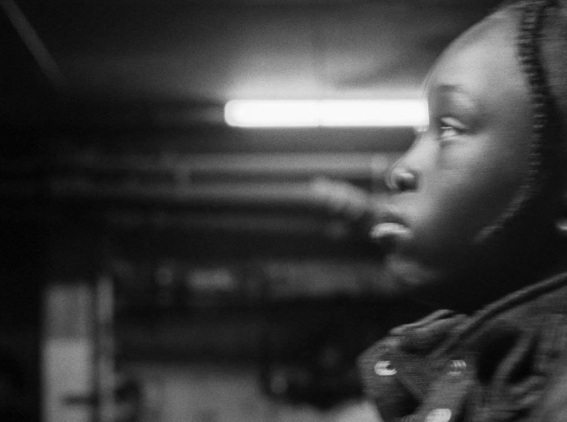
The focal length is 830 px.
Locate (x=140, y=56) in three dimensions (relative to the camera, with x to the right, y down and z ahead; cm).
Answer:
(-104, -112, 598)

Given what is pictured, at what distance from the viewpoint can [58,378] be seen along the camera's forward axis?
357 inches

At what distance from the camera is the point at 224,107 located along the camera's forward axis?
23.4 feet

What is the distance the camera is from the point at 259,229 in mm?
9500

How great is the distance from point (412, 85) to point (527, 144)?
449cm

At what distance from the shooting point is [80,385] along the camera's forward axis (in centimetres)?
908

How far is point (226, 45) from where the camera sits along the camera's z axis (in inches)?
225

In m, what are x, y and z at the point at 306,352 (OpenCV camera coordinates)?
(0.25, 1.59, 9.34)

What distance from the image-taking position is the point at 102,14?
16.3 feet

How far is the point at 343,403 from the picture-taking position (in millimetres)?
9095

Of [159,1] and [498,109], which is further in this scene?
[159,1]

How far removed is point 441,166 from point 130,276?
8047 mm

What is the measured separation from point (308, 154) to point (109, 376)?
129 inches

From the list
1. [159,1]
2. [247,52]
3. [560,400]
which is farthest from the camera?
[247,52]

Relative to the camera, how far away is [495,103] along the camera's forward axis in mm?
1280

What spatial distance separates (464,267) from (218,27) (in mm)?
4279

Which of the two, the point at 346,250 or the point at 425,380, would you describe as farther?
the point at 346,250

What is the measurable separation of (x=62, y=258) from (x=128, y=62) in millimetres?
3756

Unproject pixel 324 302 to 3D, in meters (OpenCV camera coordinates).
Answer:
(0.46, 1.03, 9.41)

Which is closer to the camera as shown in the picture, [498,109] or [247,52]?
[498,109]

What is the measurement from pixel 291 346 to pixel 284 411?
72 centimetres

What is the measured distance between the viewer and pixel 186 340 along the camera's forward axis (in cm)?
945

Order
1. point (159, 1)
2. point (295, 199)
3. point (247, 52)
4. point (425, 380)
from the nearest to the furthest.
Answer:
point (425, 380) → point (159, 1) → point (247, 52) → point (295, 199)
